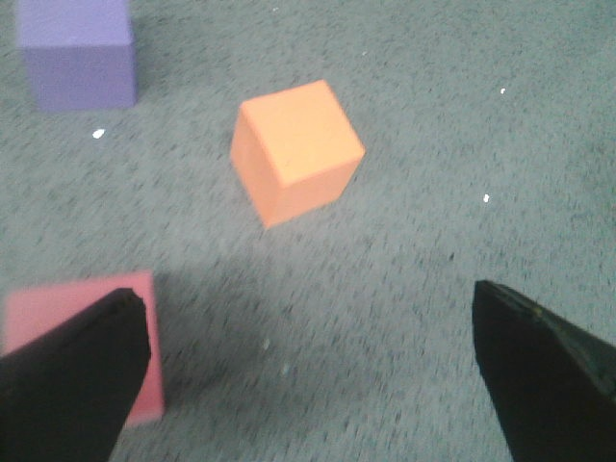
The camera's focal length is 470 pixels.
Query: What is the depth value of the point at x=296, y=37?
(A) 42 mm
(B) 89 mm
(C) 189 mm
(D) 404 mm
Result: D
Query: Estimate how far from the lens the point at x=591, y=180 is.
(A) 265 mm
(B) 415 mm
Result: B
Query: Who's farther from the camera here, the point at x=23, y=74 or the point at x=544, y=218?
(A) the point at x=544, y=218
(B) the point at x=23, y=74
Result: A
